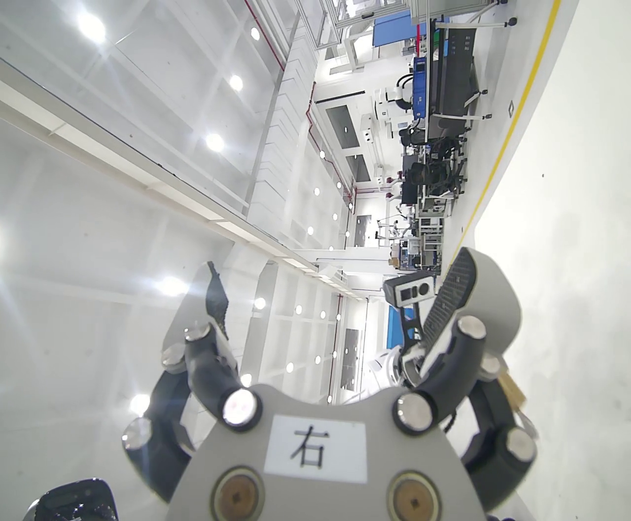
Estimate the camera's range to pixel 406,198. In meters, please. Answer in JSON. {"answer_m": 5.13}
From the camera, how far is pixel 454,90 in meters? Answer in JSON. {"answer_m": 2.74}
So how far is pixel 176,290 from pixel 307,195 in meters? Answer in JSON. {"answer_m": 3.66}
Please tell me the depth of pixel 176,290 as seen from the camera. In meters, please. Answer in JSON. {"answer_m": 3.47}
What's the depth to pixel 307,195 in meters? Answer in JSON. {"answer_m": 5.91}
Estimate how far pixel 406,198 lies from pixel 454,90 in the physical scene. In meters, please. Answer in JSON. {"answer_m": 2.54}
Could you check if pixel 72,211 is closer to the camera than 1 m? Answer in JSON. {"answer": false}
